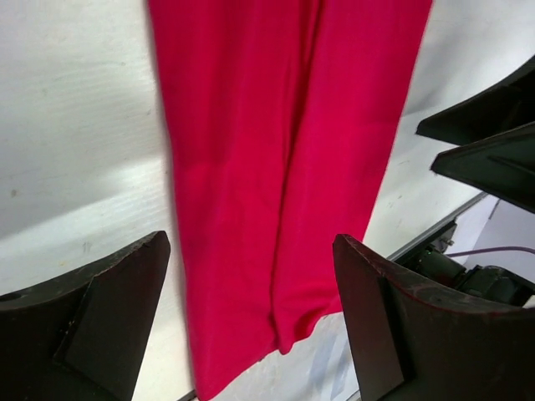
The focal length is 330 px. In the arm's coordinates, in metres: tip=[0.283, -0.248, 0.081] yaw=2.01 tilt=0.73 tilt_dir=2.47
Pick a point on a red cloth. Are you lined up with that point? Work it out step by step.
Red cloth: at (285, 92)
Where the gripper would land if lowered vertically: (188, 189)
Offset right in the picture ~ 0.068 m
Offset up in the picture ~ 0.044 m
Picture right, in the arm's axes = (cos(yaw), sin(yaw)) = (cos(2.01), sin(2.01)) = (-0.425, 0.905)
Picture up, in the arm's axes = (-sin(yaw), cos(yaw)) = (-0.905, -0.425)
Move = offset right * picture right + offset up * picture up = 0.068 * (-0.425, 0.905) + 0.044 * (-0.905, -0.425) = (-0.069, 0.043) m
Goal = tip + move = (0.283, -0.248) + (-0.069, 0.043) = (0.214, -0.205) m
Length of the move = sqrt((-0.069)**2 + 0.043**2) = 0.081 m
Lined up (within 0.02 m)? 0.081 >= 0.02, so no
